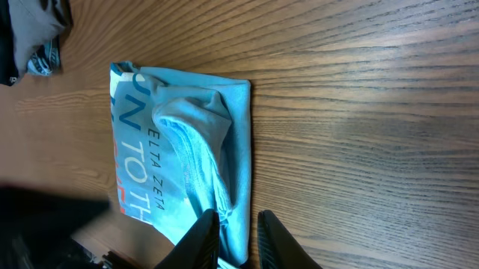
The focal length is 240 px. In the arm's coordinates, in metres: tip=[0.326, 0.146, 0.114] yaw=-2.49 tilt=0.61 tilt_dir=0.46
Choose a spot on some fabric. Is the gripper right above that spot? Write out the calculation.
Fabric: at (182, 122)
Where the gripper would land: (326, 137)
Offset right in the image ≈ -0.109 m
Offset up in the image ≈ 0.006 m
Image right, in the arm's axes = (cos(yaw), sin(yaw)) = (cos(-2.49), sin(-2.49)) = (-0.795, -0.606)
Image up, in the arm's axes = (-sin(yaw), cos(yaw)) = (0.606, -0.795)
Move = offset right · image right + offset up · image up = -0.109 · (-0.795, -0.606) + 0.006 · (0.606, -0.795) = (0.090, 0.061) m
Target = tip + move = (0.326, 0.146) + (0.090, 0.061) = (0.416, 0.207) m
Length of the move = √(0.090² + 0.061²) = 0.109 m
Lined up (within 0.02 m)? 0.109 ≥ 0.02, so no
